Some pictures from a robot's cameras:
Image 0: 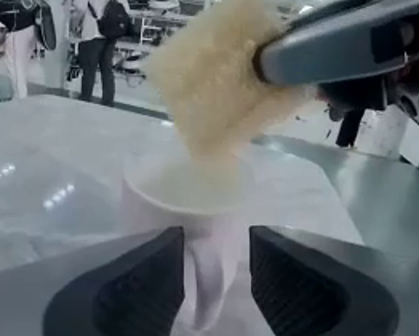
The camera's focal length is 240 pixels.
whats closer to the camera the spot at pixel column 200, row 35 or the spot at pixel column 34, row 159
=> the spot at pixel column 200, row 35
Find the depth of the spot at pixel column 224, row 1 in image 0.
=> 10.8 cm
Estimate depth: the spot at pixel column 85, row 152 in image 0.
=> 32.2 cm
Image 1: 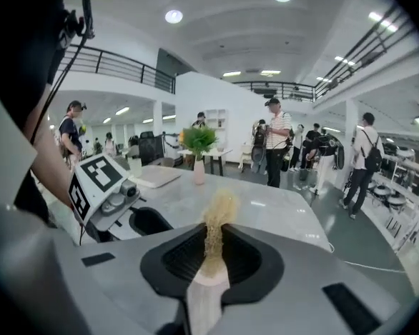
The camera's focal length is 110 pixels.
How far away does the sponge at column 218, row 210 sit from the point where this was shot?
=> 10.2 cm
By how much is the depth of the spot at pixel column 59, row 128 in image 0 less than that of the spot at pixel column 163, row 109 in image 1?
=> 356.3 cm
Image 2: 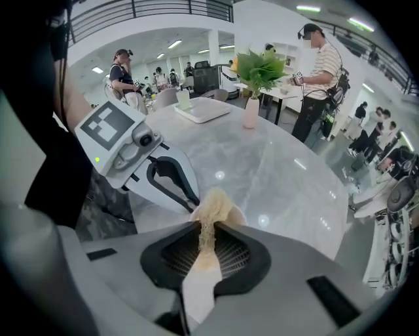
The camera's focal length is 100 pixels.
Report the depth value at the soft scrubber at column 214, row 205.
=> 10.5 cm
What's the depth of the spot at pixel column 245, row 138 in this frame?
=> 36.4 cm
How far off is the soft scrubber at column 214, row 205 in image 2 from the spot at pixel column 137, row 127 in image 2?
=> 13.7 cm
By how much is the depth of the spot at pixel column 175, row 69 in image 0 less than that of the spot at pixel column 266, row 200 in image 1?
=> 29.6 cm
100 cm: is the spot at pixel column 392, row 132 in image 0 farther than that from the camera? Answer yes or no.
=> yes
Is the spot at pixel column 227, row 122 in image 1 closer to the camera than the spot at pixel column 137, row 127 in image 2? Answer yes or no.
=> no
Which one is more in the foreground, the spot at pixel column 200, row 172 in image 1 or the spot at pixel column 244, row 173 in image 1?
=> the spot at pixel column 200, row 172 in image 1
